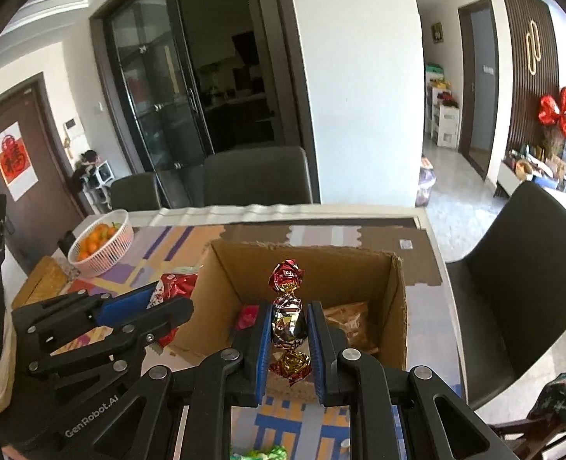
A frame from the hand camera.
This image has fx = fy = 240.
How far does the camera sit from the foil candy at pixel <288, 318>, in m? about 0.106 metres
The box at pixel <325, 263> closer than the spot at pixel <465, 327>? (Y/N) Y
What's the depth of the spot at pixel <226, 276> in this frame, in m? about 0.340 metres
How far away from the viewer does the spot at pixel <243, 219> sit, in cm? about 61.3 centimetres
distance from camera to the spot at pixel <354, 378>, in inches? about 2.5 inches
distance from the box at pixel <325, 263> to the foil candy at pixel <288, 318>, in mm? about 169 millimetres
